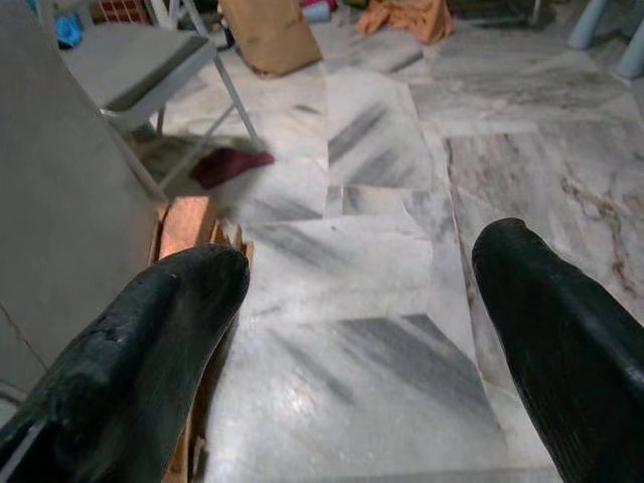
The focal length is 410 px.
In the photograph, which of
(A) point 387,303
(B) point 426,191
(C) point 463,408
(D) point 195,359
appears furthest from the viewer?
(B) point 426,191

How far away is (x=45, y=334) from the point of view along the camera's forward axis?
48.0 centimetres

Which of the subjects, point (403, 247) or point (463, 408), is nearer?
point (463, 408)

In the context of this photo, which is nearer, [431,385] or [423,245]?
[431,385]

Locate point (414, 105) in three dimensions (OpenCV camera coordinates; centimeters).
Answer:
(32.6, -46.9, 143.9)

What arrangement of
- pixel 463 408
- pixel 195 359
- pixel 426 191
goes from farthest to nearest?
pixel 426 191, pixel 463 408, pixel 195 359

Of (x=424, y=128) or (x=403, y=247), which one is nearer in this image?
(x=403, y=247)

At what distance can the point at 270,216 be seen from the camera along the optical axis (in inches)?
44.95

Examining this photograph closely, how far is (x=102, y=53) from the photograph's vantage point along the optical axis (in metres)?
0.987

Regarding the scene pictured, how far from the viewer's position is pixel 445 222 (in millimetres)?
1083

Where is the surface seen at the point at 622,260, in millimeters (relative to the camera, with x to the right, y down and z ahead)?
(718, 54, 968)

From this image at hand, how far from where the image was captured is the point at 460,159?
1238 millimetres

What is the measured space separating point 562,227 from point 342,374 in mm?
684

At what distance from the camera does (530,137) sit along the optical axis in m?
1.280

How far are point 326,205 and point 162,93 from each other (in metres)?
0.503

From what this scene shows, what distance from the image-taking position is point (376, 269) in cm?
100.7

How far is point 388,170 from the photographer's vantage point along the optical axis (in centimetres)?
123.2

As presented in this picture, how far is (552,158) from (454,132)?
30.2 centimetres

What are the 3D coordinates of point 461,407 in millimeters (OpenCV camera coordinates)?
(272, 331, 792)

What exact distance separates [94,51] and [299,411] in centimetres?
97.2

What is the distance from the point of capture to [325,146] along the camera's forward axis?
132.7 centimetres

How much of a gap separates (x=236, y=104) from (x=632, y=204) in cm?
112.3

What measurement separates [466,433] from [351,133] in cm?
94.9
